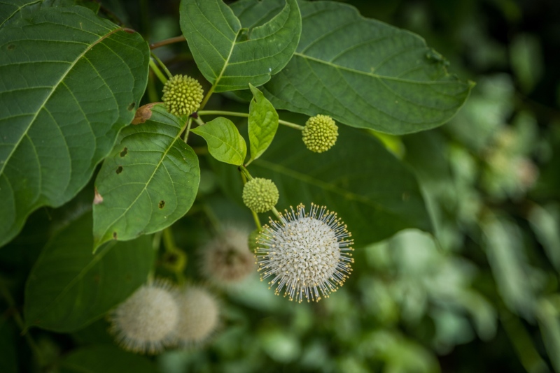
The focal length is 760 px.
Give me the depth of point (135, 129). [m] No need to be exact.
0.24
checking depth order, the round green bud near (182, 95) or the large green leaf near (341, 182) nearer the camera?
round green bud
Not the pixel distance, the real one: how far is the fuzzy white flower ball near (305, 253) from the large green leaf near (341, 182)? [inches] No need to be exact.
2
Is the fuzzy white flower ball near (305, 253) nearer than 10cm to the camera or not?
no
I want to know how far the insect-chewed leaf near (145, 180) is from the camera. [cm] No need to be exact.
24
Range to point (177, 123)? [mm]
244
